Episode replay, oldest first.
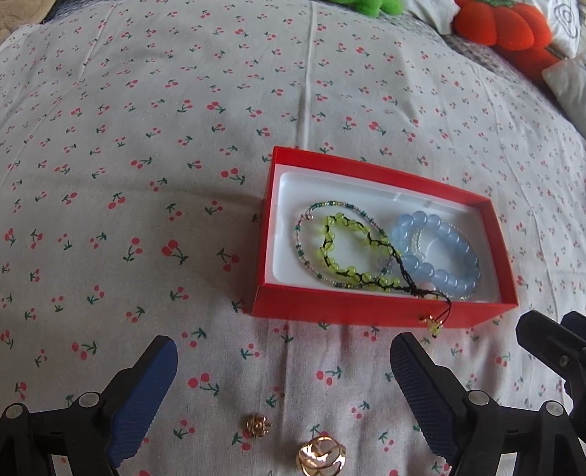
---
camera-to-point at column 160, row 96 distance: 25.4 centimeters
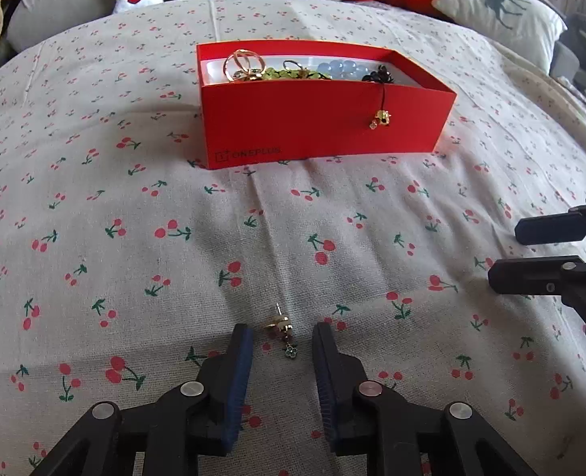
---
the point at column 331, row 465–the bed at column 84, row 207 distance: 18.1 centimeters
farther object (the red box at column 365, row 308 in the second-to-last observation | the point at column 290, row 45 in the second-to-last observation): the point at column 290, row 45 in the second-to-last observation
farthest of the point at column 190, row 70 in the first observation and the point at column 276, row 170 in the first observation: the point at column 190, row 70 in the first observation
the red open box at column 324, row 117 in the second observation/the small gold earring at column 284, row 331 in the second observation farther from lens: the red open box
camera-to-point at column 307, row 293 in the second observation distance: 12.9 centimeters
